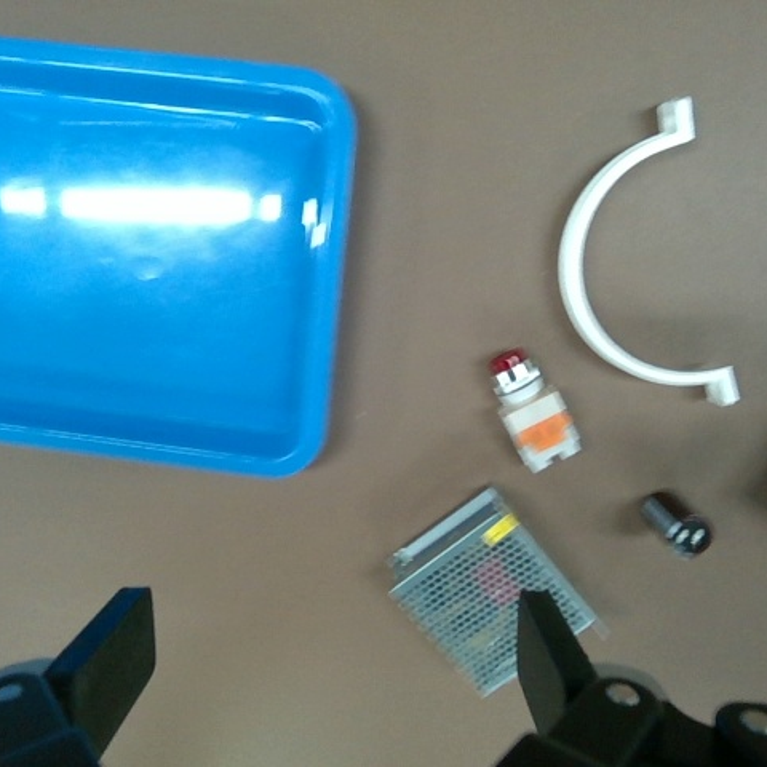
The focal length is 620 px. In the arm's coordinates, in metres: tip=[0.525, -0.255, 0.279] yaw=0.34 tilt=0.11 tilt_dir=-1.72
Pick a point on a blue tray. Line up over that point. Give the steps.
Blue tray: at (101, 232)
Where the gripper would land: (379, 405)
Offset right in the image ≈ -0.190 m
Offset up in the image ≈ 0.126 m
Image right, in the arm's axes = (cos(yaw), sin(yaw)) = (cos(0.34), sin(0.34)) = (0.943, 0.333)
Image up, in the arm's axes = (-sin(yaw), cos(yaw)) = (-0.333, 0.943)
Move = offset right · image right + offset up · image up = -0.190 · (0.943, 0.333) + 0.126 · (-0.333, 0.943) = (-0.221, 0.056) m
New position = tip + move = (0.525, -0.255) + (-0.221, 0.056) = (0.304, -0.199) m
Length of the move = √((-0.221)² + 0.056²) = 0.228 m
Lined up already (within 0.02 m)? 0.228 ≥ 0.02, so no
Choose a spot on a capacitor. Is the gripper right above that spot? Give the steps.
Capacitor: at (683, 528)
Where the gripper would land: (379, 405)
Offset right in the image ≈ 0.200 m
Offset up in the image ≈ -0.075 m
Image right, in the arm's axes = (cos(yaw), sin(yaw)) = (cos(0.34), sin(0.34)) = (0.943, 0.333)
Image up, in the arm's axes = (-sin(yaw), cos(yaw)) = (-0.333, 0.943)
Move = offset right · image right + offset up · image up = 0.200 · (0.943, 0.333) + (-0.075) · (-0.333, 0.943) = (0.214, -0.004) m
New position = tip + move = (0.525, -0.255) + (0.214, -0.004) = (0.739, -0.259) m
Length of the move = √(0.214² + (-0.004)²) = 0.214 m
Lined up (within 0.02 m)? 0.214 ≥ 0.02, so no
